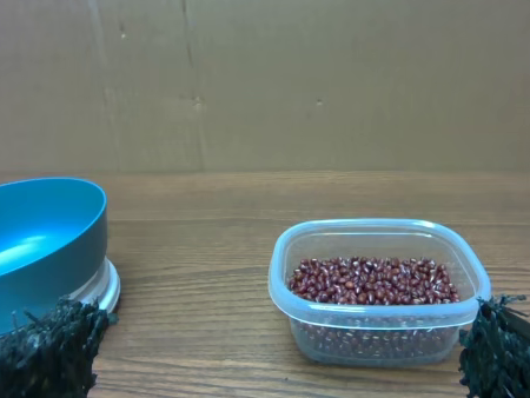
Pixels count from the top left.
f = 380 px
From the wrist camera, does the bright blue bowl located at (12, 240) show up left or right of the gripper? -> Left.
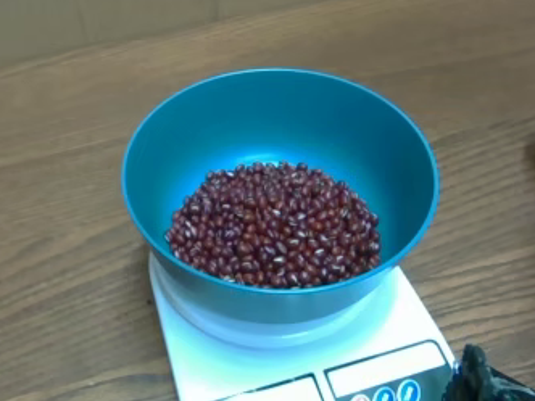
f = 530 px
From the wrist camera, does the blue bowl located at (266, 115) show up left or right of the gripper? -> Right.
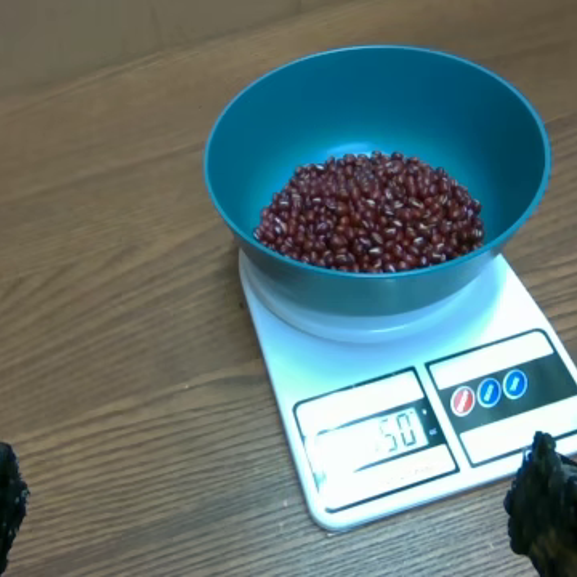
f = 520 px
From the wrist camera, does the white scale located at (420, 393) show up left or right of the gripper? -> Right.
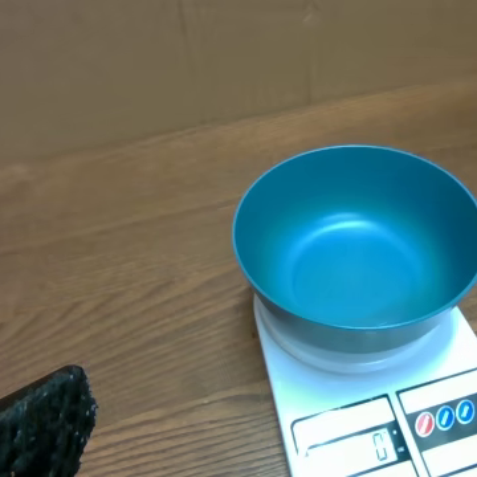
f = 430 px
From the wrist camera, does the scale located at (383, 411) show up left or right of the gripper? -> Right.
